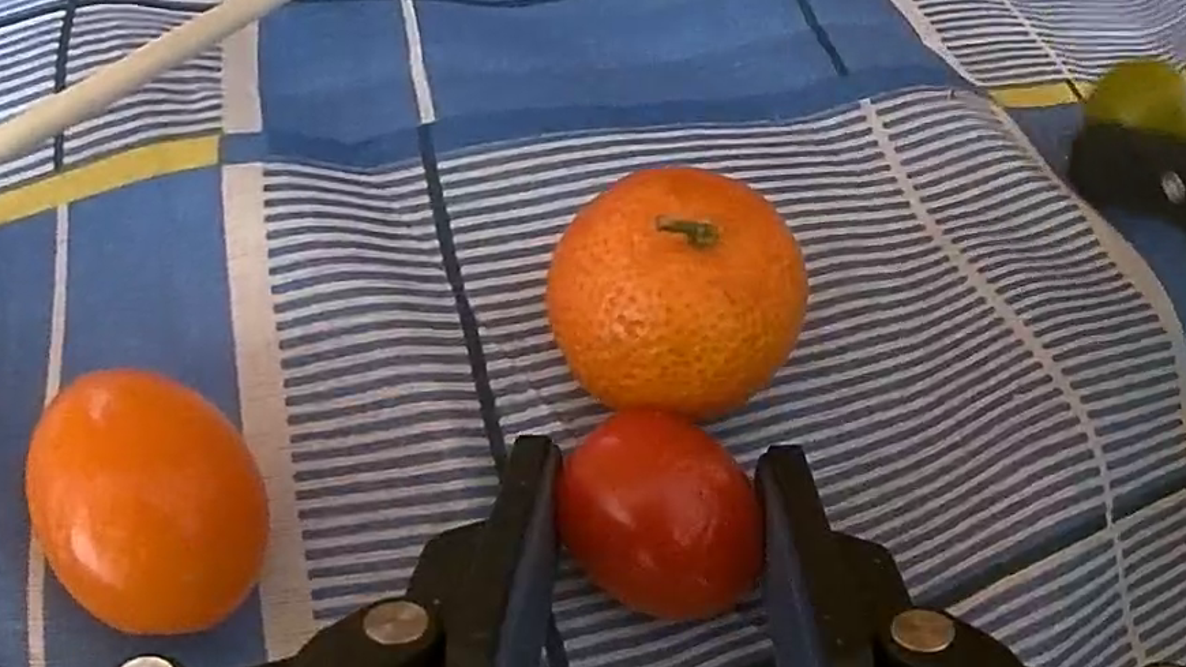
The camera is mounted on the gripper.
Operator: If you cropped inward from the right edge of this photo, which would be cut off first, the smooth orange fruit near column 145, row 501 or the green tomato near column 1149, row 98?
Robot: The green tomato
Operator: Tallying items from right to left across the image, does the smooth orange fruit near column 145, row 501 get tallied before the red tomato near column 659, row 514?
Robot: No
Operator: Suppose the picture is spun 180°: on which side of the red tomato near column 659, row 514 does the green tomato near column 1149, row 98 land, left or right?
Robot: Left
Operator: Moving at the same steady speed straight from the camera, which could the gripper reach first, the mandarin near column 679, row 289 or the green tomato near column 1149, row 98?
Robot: The mandarin
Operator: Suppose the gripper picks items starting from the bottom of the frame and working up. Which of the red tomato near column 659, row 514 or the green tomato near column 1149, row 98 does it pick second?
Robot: The green tomato
